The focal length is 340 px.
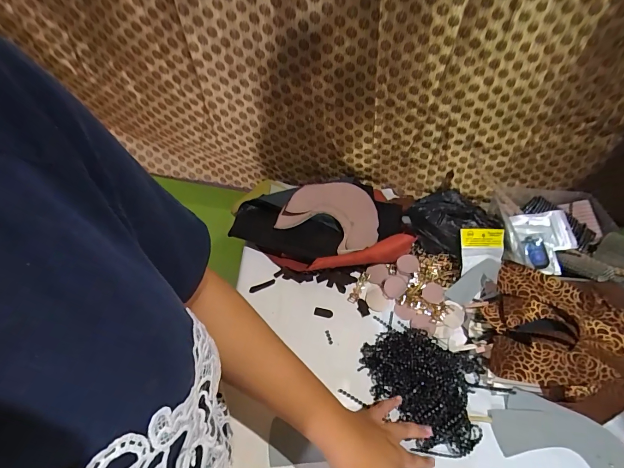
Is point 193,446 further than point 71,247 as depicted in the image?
Yes

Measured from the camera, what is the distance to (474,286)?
528 mm

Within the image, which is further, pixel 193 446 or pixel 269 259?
pixel 269 259

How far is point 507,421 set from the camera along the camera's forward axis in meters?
0.44

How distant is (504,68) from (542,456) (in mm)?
523

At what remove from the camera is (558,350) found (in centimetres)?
42.8

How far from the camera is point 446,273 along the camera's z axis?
56.0 centimetres

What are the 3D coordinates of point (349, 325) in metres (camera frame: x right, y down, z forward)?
(0.056, 0.136, 0.508)

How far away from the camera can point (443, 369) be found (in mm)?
441

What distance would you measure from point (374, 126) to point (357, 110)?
44mm

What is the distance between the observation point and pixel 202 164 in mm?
780

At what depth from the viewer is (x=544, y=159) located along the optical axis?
24.20 inches

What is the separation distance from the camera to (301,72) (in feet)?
1.83

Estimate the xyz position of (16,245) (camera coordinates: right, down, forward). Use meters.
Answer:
(-0.119, 0.005, 0.137)

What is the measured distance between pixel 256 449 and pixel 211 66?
566 millimetres

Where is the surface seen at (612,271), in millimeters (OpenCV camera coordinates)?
(442, 55, 499)

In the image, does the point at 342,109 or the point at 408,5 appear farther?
the point at 342,109

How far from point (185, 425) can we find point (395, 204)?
560 mm

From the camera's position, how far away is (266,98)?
598 millimetres

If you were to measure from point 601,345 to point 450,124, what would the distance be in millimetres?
385

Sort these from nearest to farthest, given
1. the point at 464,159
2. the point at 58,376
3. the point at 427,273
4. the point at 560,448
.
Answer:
the point at 58,376
the point at 560,448
the point at 427,273
the point at 464,159

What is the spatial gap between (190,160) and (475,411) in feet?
2.35

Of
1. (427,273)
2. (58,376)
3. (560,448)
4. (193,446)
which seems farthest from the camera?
(427,273)
